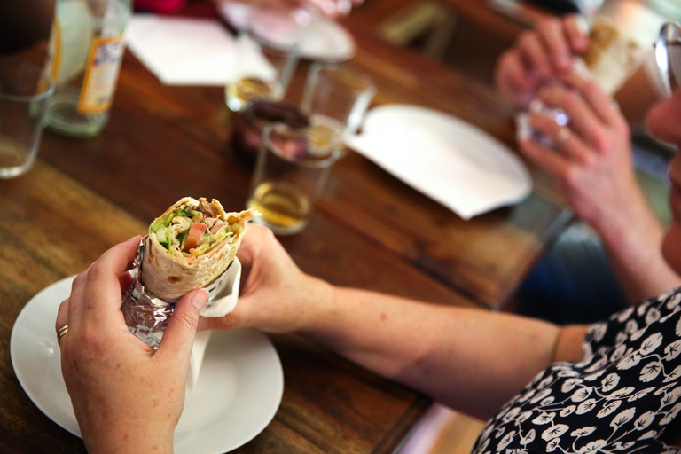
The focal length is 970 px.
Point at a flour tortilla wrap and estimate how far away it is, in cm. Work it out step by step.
Pixel: (195, 261)
Edges: (144, 286), (252, 208)
Span in pixels = √((252 − 144)² + (286 − 208)²) = 133 px
Actual span ≈ 8.6 cm
Depth = focal length × actual span ÷ span in pixels = 970 × 8.6 ÷ 133 = 62.7 cm
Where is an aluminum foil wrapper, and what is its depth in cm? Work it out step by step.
Pixel: (154, 307)
Edges: (124, 317), (230, 266)
Span in pixels = √((230 − 124)² + (317 − 266)²) = 118 px
Actual span ≈ 7.8 cm
Depth = focal length × actual span ÷ span in pixels = 970 × 7.8 ÷ 118 = 64.1 cm
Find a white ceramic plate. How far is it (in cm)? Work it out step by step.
Pixel: (444, 158)
Edges: (364, 124), (528, 193)
Span in pixels = √((528 − 364)² + (193 − 124)²) = 178 px
Actual span ≈ 19.4 cm
Depth = focal length × actual span ÷ span in pixels = 970 × 19.4 ÷ 178 = 105.7 cm
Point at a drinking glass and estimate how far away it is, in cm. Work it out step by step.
Pixel: (287, 179)
Edges: (280, 234), (294, 129)
Span in pixels = √((294 − 280)² + (234 − 129)²) = 106 px
Actual span ≈ 9.5 cm
Depth = focal length × actual span ÷ span in pixels = 970 × 9.5 ÷ 106 = 86.9 cm
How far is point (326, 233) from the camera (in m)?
0.89
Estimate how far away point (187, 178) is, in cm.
87.7
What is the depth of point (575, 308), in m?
1.26
